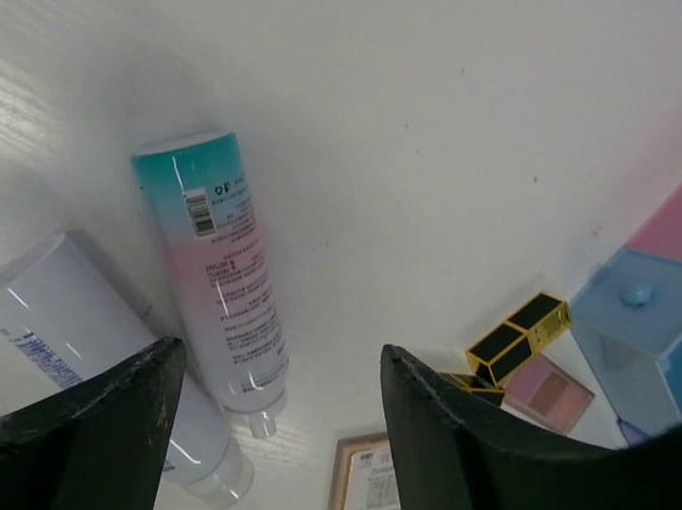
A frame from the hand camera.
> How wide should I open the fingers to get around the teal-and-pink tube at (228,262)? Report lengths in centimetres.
I'd put it at 4.1 centimeters.
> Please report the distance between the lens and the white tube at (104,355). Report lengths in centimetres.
Its depth is about 19.7 centimeters.
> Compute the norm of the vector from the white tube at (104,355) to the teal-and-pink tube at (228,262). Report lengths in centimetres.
approx 6.3 centimeters
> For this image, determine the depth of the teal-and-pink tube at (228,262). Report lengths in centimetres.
About 19.9 centimeters.
